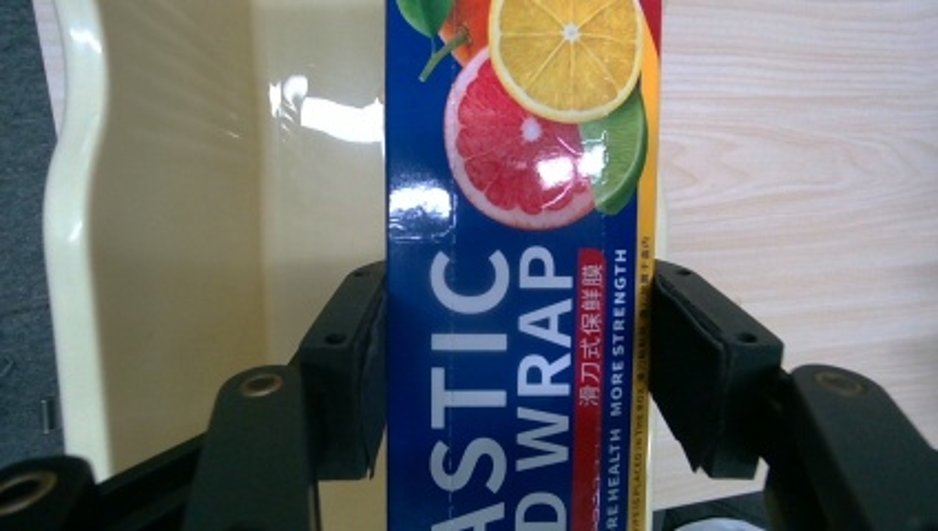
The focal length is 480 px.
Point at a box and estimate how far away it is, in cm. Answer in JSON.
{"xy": [525, 78], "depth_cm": 8.8}
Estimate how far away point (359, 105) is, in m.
0.270
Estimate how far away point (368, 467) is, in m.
0.078
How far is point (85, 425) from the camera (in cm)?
12.3
